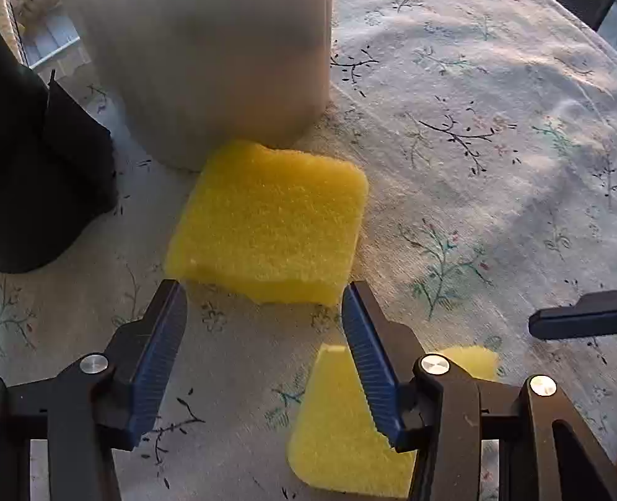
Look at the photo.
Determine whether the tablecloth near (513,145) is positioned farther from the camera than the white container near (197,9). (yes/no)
Yes.
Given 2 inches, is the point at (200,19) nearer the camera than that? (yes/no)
No.
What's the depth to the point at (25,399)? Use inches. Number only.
2.5
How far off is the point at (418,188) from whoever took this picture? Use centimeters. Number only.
17.9
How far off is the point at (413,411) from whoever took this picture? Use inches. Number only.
2.9
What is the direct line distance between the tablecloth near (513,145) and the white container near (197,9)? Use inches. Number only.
7.2
